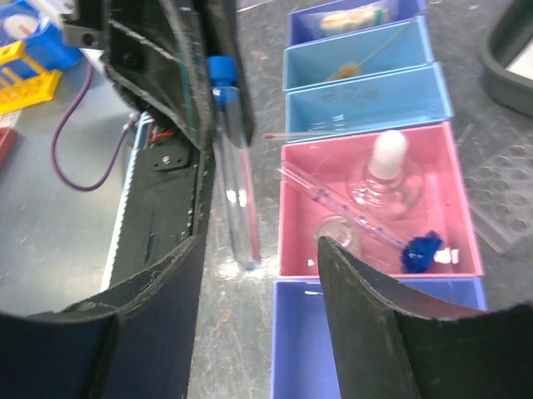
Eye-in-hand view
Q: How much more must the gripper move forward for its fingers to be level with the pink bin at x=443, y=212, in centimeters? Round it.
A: Approx. 13 centimeters.
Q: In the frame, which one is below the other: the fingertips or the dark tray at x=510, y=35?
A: In the frame, the fingertips are below the dark tray at x=510, y=35.
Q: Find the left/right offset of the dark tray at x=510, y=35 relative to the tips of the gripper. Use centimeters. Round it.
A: About 29 centimeters to the right.
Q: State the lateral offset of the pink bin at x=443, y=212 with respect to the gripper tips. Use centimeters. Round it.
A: Just about 19 centimeters to the right.
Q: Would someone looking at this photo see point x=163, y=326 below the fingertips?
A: Yes.
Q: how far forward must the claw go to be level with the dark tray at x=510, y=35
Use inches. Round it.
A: Roughly 12 inches ahead of the tips.
